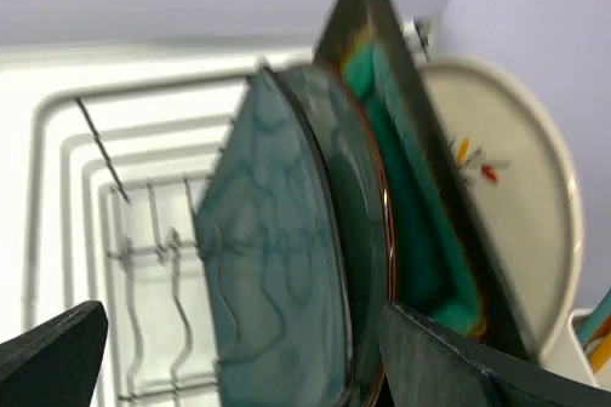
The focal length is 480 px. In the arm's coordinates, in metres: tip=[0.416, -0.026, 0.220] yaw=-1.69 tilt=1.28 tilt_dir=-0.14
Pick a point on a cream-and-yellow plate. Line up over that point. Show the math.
Cream-and-yellow plate: pixel (517, 193)
Going straight down, the gripper lands at: (231, 396)
Offset right in the image ~ 0.135 m
Offset up in the image ~ 0.074 m
Image right, in the arm's axes = (cos(yaw), sin(yaw)) = (cos(-1.69), sin(-1.69)) = (-0.119, -0.993)
Image up, in the arm's axes = (-sin(yaw), cos(yaw)) = (0.993, -0.119)
Move = offset right * image right + offset up * image up = 0.135 * (-0.119, -0.993) + 0.074 * (0.993, -0.119) = (0.057, -0.143) m
Target = tip + move = (0.416, -0.026) + (0.057, -0.143) = (0.473, -0.169) m
Length of the move = sqrt(0.057**2 + (-0.143)**2) = 0.154 m
Already lined up (within 0.02 m)? 0.154 >= 0.02, so no
